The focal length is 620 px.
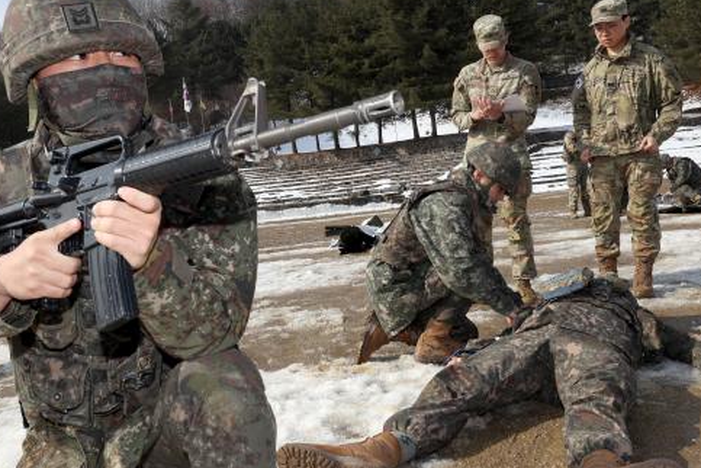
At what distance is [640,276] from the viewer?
5.40 meters

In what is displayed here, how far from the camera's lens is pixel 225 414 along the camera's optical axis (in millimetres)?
1842

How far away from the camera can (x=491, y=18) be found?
6066mm

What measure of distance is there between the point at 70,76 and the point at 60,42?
0.36ft

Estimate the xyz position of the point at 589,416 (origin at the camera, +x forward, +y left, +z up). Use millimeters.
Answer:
(2716, -1041, -792)

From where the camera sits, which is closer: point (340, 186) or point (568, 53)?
point (340, 186)

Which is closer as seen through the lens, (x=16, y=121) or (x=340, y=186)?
(x=340, y=186)

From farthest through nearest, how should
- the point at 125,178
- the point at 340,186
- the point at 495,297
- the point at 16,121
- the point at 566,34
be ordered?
the point at 566,34
the point at 16,121
the point at 340,186
the point at 495,297
the point at 125,178

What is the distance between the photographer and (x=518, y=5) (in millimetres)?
32644

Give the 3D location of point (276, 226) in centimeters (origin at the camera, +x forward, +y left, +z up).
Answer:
(1679, 200, 22)

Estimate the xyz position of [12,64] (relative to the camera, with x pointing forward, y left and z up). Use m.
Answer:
(2.14, 1.17, 0.58)

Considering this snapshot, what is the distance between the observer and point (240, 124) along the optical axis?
174 cm

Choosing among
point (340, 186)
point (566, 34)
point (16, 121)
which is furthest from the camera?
point (566, 34)

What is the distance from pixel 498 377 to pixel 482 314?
2439 mm

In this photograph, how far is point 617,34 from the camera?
18.5 feet

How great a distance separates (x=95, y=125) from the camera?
2.09 metres

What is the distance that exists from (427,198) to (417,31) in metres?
29.1

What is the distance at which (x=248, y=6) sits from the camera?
225 ft

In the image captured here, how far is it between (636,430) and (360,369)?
5.82 feet

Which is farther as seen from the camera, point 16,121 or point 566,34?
point 566,34

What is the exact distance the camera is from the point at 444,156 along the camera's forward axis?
30511mm

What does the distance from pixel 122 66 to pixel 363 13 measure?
34.7 meters

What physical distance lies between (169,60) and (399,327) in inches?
1596
